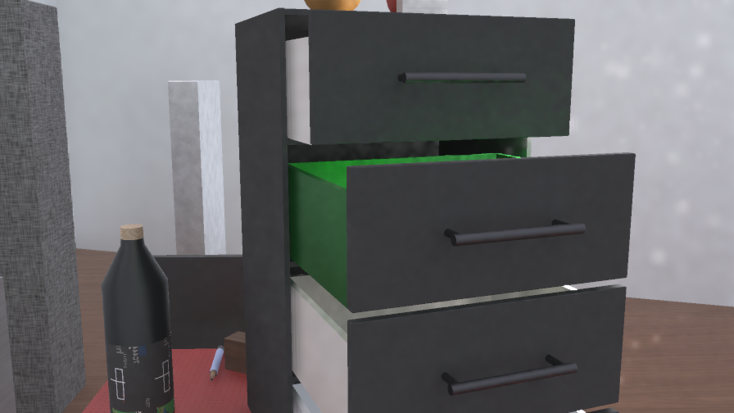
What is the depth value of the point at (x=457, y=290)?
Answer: 679 millimetres
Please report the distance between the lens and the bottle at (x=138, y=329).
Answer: 937 millimetres
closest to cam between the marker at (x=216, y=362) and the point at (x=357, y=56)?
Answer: the point at (x=357, y=56)
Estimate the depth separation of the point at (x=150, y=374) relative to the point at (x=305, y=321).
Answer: 158 millimetres
